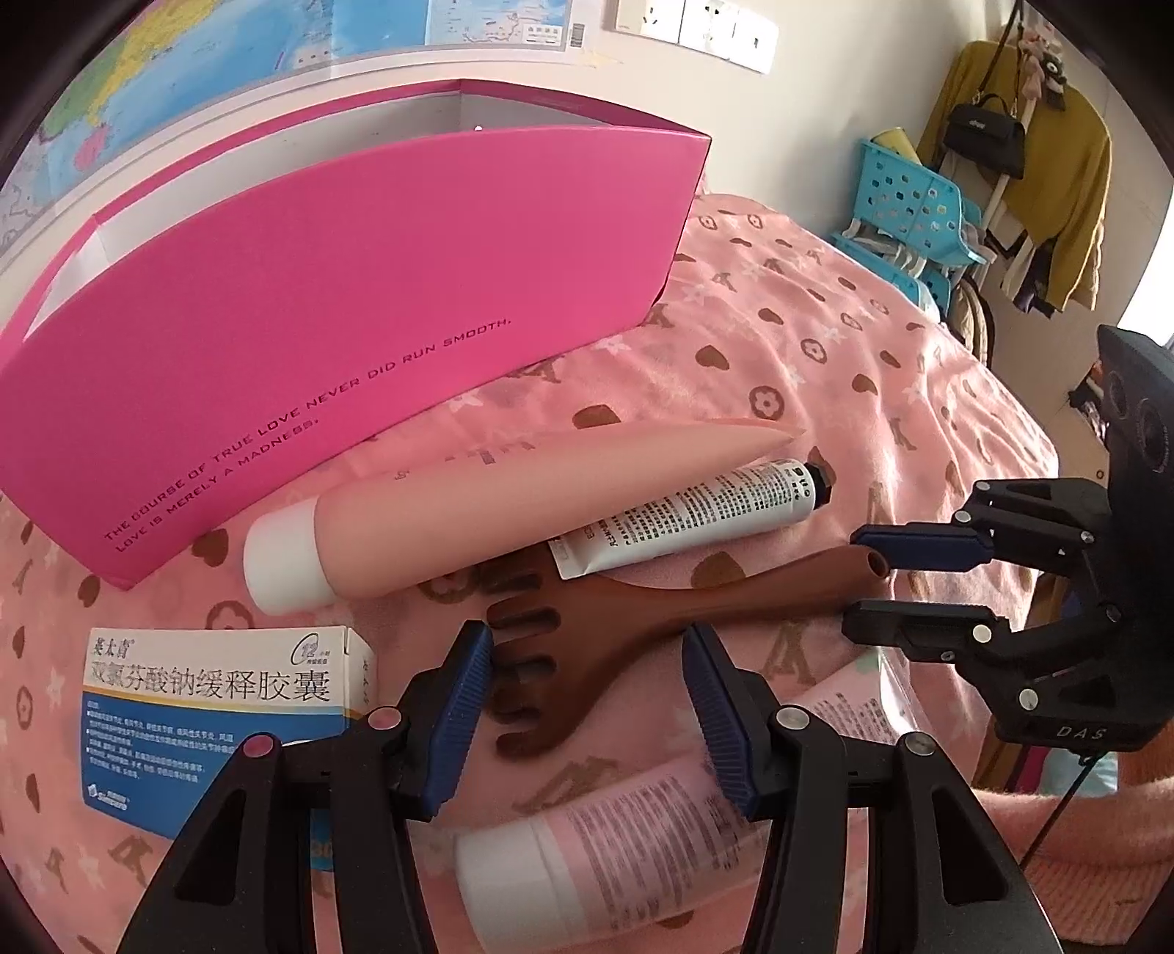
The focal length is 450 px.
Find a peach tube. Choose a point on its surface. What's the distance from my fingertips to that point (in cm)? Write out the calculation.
Where the fingertips would meet: at (588, 633), depth ~ 13.1 cm
Peach tube: at (514, 506), depth ~ 11.0 cm
Ahead = object depth - fingertip depth = 11.0 - 13.1 = -2.1 cm
Right of the fingertips ~ -1.8 cm
Down from the fingertips ~ -3.7 cm
Total distance = sqrt(ahead**2 + right**2 + down**2) = sqrt((-2.1)**2 + (-1.8)**2 + (-3.7)**2) = 4.6 cm
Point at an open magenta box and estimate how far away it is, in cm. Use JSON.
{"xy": [331, 308], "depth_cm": 10.7}
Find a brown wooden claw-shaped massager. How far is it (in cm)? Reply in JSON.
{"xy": [661, 610], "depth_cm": 12.4}
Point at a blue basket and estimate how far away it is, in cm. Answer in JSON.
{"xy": [910, 205], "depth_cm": 50.0}
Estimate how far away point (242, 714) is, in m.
0.077
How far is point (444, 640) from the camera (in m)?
0.122
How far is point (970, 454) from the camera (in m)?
0.205
